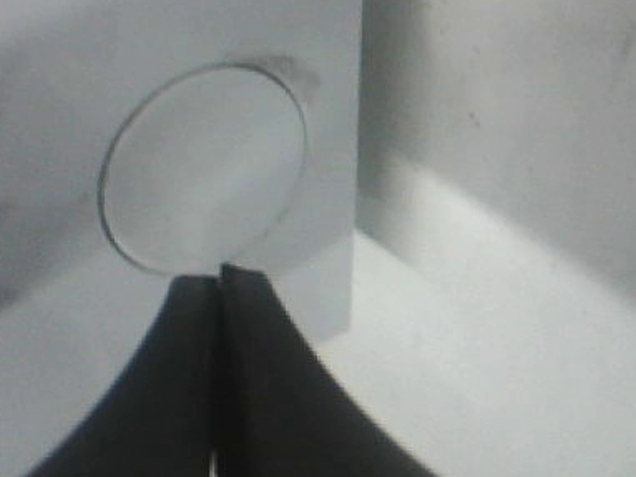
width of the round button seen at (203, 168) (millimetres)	37
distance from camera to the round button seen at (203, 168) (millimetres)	130
